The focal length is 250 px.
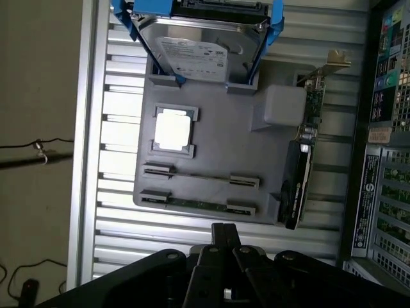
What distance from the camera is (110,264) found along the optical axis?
355mm

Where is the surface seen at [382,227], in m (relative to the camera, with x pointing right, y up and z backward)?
(0.210, -0.083, -0.293)

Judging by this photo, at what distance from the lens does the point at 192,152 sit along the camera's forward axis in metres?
0.317

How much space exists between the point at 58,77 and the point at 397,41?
1.365 metres

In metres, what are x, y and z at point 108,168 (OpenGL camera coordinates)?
(-0.131, -0.016, -0.345)

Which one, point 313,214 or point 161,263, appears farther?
point 313,214

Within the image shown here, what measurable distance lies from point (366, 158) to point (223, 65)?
0.697 ft

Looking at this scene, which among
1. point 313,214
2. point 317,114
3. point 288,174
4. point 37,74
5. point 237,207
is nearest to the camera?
point 317,114

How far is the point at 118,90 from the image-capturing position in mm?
338

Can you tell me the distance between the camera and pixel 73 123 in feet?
4.069

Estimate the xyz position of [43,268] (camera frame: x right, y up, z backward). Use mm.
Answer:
(-841, -581, -1299)

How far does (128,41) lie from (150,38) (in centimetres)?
15.0

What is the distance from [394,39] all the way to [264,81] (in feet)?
0.477

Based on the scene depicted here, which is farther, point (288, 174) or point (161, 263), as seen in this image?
point (288, 174)

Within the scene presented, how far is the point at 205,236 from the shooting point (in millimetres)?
345

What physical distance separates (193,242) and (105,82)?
9.76 inches

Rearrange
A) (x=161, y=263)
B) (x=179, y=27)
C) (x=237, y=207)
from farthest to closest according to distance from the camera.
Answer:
(x=237, y=207), (x=179, y=27), (x=161, y=263)

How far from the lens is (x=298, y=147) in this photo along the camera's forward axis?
0.833 feet

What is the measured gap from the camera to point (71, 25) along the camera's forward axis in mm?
1215

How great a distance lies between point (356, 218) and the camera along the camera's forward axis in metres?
0.315

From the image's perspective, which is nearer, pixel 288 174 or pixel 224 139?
pixel 288 174

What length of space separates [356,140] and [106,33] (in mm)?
351

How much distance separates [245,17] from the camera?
0.563 feet
